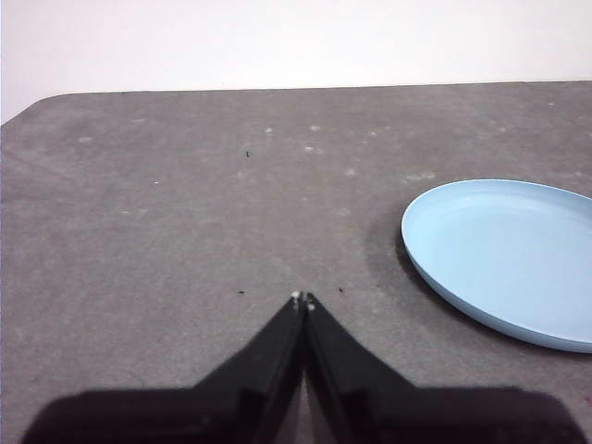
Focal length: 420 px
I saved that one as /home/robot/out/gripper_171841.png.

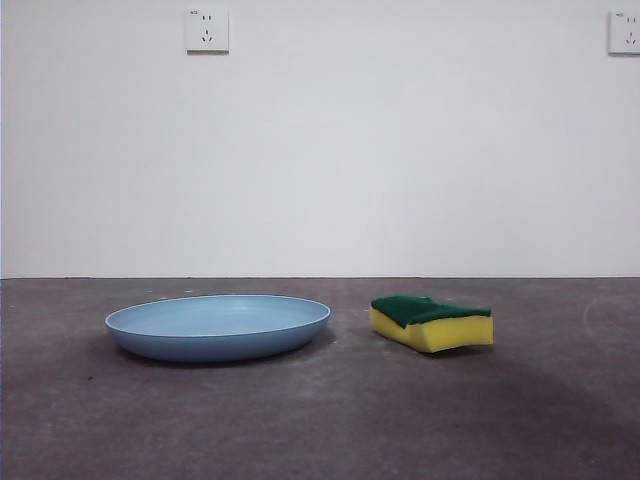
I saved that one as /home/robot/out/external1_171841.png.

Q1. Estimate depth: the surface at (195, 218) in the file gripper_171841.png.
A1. About 0.388 meters

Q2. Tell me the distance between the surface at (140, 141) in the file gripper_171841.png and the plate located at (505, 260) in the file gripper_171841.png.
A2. About 0.444 meters

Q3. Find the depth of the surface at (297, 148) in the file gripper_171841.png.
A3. About 0.527 meters

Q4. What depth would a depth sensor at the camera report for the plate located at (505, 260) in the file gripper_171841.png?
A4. About 0.333 meters

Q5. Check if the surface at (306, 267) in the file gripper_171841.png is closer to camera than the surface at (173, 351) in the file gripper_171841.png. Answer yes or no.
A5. No

